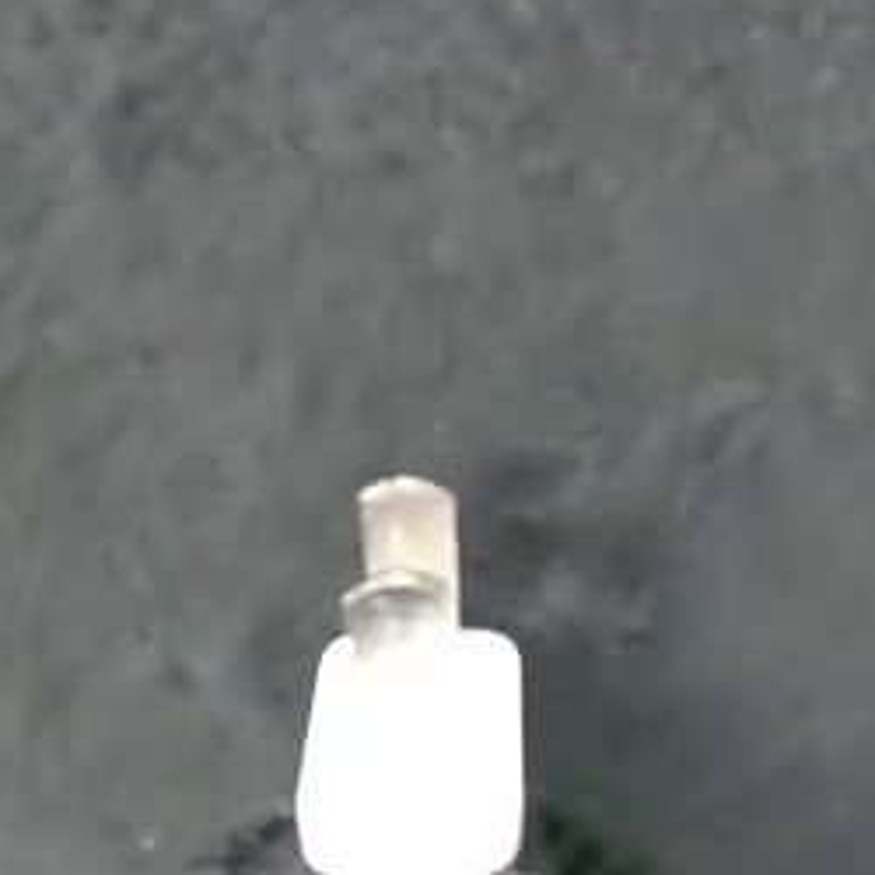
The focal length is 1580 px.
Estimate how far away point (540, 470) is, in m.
0.12
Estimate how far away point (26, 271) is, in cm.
11.5
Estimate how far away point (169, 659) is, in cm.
12.9
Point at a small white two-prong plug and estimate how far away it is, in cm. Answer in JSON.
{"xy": [414, 768], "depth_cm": 11.0}
